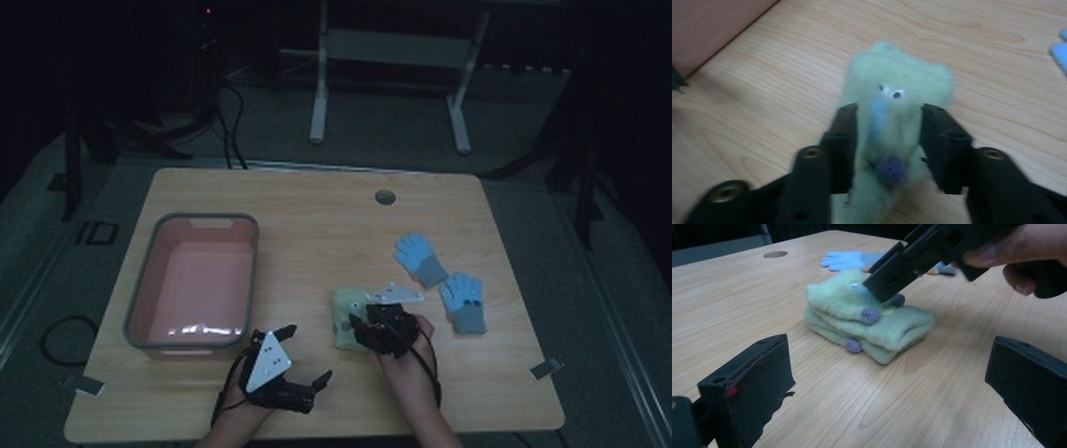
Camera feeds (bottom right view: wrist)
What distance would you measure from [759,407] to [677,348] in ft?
0.641

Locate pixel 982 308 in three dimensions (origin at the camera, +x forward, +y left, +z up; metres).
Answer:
(0.250, -0.140, 0.034)

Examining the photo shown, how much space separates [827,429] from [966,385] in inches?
4.29

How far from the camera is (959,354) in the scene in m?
0.185

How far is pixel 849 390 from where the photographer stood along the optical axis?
0.154m

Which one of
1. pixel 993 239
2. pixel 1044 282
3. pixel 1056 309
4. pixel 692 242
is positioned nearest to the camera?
pixel 993 239

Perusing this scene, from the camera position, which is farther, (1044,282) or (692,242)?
(692,242)

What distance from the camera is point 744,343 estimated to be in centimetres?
19.9

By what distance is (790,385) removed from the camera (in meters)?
0.088

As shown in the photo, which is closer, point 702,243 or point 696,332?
point 696,332

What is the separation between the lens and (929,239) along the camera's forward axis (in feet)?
0.403

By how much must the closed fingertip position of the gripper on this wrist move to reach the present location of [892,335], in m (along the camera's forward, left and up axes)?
(0.048, -0.009, 0.008)

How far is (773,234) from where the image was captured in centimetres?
157.7

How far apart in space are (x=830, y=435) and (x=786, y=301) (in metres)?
0.195

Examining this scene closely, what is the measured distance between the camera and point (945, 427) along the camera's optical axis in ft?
0.431

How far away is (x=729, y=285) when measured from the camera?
311 mm

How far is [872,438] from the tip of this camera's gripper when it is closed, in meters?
0.058

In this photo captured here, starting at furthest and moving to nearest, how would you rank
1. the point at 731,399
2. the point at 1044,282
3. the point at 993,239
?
the point at 1044,282, the point at 993,239, the point at 731,399

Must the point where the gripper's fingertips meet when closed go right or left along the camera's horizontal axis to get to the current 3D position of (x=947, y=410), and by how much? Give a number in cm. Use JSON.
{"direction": "right", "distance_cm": 4.5}

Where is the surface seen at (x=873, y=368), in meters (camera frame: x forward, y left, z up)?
(0.171, -0.003, -0.028)

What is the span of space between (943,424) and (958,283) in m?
0.240

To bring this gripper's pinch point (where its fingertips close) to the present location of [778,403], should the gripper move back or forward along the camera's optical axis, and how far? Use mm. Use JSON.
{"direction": "back", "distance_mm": 34}

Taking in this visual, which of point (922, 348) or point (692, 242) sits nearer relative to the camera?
point (922, 348)

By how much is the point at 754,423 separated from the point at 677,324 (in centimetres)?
24.5

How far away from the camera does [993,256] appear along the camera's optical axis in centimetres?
13.0

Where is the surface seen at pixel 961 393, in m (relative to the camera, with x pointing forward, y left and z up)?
(0.152, -0.069, -0.043)

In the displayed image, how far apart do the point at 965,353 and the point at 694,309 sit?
1.056ft
